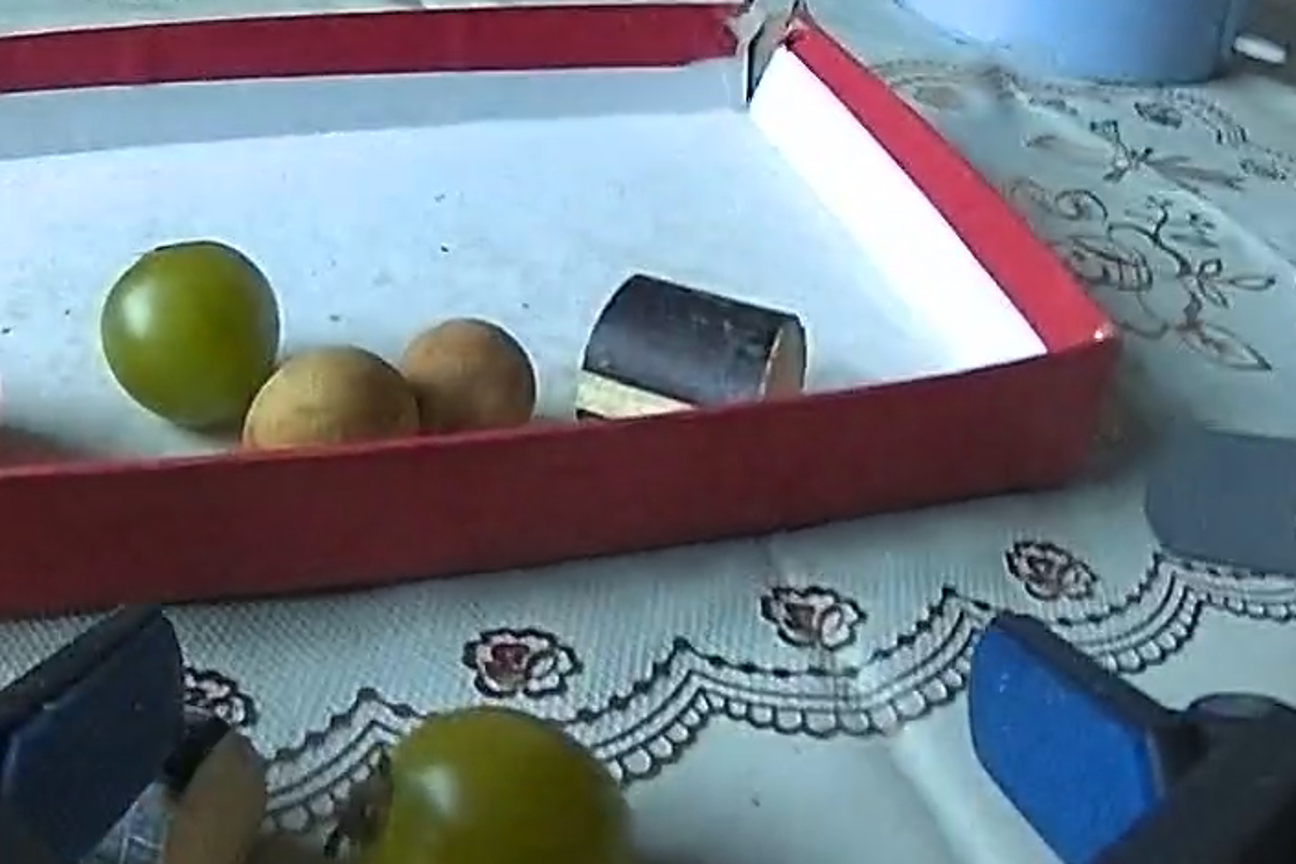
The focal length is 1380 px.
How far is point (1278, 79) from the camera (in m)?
0.557
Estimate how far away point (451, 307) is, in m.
0.308
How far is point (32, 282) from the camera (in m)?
0.299
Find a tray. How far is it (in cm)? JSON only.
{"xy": [510, 157], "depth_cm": 37.4}
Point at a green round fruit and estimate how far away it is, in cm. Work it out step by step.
Pixel: (193, 315)
Endpoints: (144, 405), (240, 252)
Span in the image = sqrt((240 - 144)^2 + (405 - 252)^2) = 181 px
Physical span ≈ 3.4 cm
Distance from the camera = focal length * physical span / span in the image = 1380 * 3.4 / 181 = 25.9 cm
